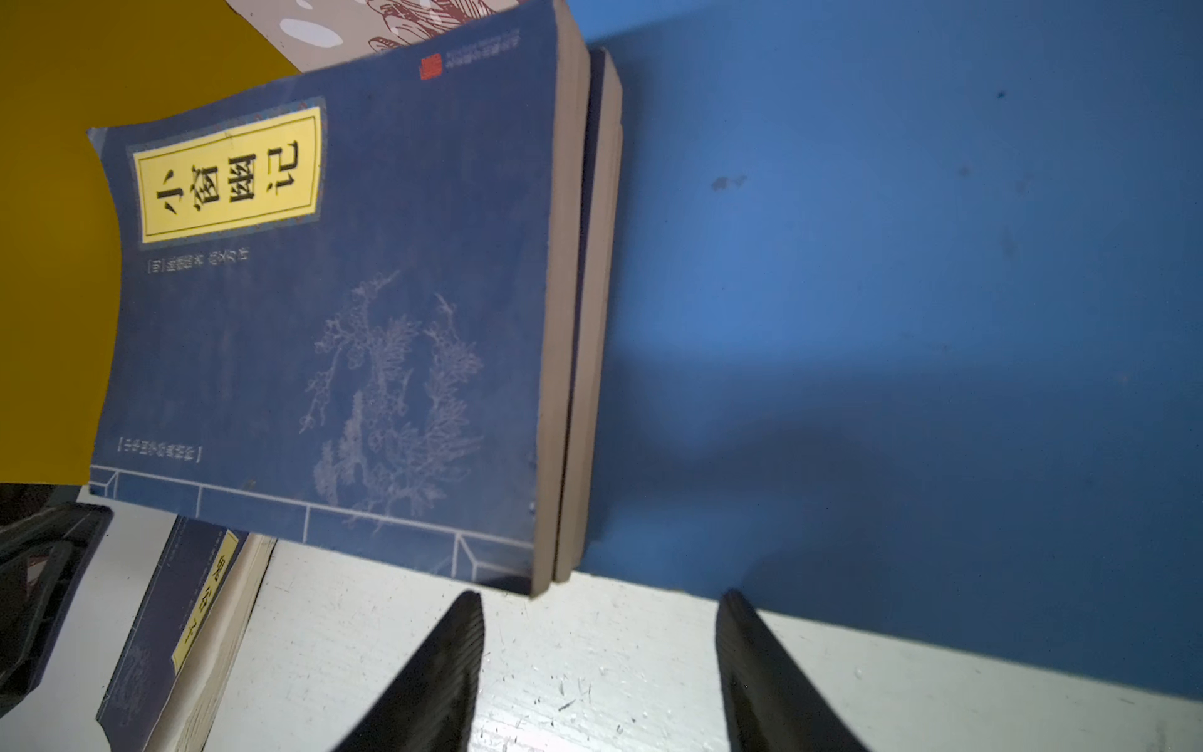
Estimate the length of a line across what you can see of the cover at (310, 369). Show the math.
True span ≈ 12.8 cm
Edge pixels: (303, 542), (324, 69)
Span in pixels = √((324 - 303)² + (542 - 69)²) = 473 px
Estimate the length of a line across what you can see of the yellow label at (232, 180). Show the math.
True span ≈ 3.2 cm
Edge pixels: (222, 131), (242, 227)
Span in pixels = √((242 - 222)² + (227 - 131)²) = 98 px
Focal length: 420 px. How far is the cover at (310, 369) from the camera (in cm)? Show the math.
Distance = focal length × true span / span in pixels = 420 × 12.8 / 473 = 11.4 cm
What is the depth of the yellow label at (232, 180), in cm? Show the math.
Distance = focal length × true span / span in pixels = 420 × 3.2 / 98 = 13.7 cm
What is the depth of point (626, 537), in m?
0.109
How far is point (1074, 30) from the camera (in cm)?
10.2
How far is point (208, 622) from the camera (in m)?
0.322
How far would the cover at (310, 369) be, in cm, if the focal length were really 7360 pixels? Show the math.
Distance = focal length × true span / span in pixels = 7360 × 12.8 / 473 = 199.2 cm
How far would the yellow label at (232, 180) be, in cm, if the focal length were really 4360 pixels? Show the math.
Distance = focal length × true span / span in pixels = 4360 × 3.2 / 98 = 142.4 cm
